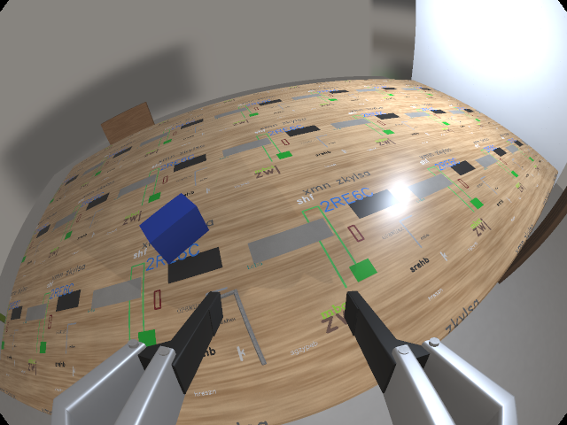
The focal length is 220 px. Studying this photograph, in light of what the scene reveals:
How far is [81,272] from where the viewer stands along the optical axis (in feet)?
0.622

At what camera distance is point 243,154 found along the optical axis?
1.053ft

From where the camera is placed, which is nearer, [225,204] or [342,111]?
[225,204]

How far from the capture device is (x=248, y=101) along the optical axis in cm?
52.2

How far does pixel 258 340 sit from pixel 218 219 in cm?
13.7

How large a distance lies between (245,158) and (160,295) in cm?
21.9

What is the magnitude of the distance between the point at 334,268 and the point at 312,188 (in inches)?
4.20

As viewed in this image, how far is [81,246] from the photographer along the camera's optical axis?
8.69 inches

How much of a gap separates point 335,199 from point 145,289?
8.74 inches

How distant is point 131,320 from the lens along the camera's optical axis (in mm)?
151

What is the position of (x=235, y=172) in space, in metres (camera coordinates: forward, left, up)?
(0.290, 0.067, 0.056)

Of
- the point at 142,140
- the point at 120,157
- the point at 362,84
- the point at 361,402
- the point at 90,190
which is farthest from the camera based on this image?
the point at 361,402

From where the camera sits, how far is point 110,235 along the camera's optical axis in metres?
0.230

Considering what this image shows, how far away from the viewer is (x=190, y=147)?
1.204 ft

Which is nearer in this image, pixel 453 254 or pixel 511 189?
pixel 453 254

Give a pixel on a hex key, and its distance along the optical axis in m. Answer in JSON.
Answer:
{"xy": [246, 323], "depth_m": 0.148}

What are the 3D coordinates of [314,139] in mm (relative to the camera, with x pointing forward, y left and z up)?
(333, -49, 118)

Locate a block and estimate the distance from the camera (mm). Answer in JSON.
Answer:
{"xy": [174, 227], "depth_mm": 184}

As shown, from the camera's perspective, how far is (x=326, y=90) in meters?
0.537
